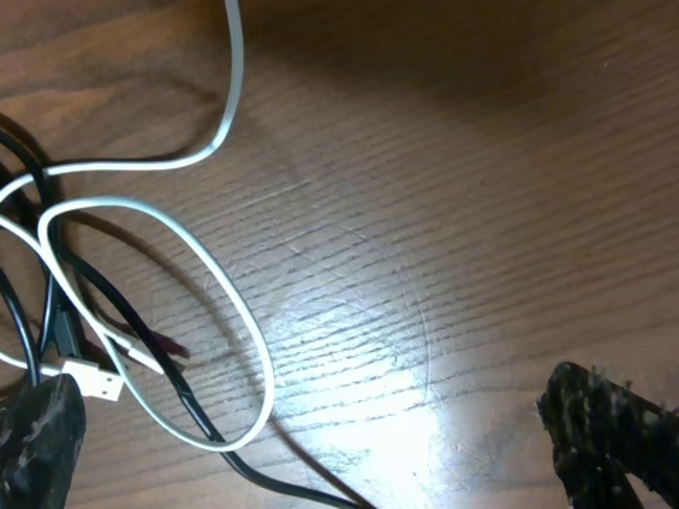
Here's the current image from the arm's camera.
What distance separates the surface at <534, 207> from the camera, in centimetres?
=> The surface at <534, 207> sits about 18.3 centimetres away.
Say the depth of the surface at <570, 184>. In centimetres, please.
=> It's 18.1 centimetres away.
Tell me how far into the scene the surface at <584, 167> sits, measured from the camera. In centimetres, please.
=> I'd say 18.0 centimetres.
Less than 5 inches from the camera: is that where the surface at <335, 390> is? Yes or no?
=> No.
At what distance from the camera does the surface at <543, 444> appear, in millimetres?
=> 214 millimetres from the camera.
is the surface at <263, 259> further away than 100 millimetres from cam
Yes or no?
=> Yes.
